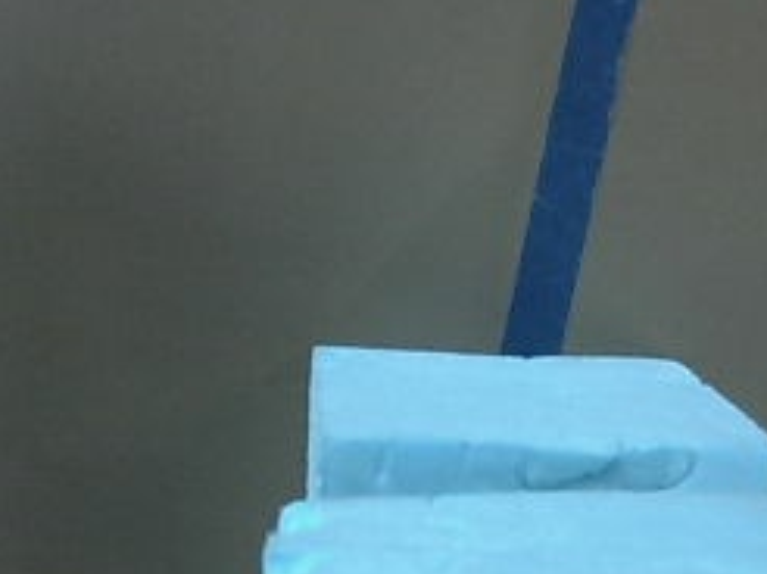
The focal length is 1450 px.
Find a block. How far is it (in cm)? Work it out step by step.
Pixel: (403, 422)
Edges: (310, 422), (752, 422)
Span in the image = 752 - 310 = 442 px
Real span ≈ 6.1 cm
Depth = focal length × real span / span in the image = 1450 × 6.1 / 442 = 20.0 cm
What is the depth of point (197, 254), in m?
0.233
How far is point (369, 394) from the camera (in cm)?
20.3
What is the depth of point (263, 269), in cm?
23.4
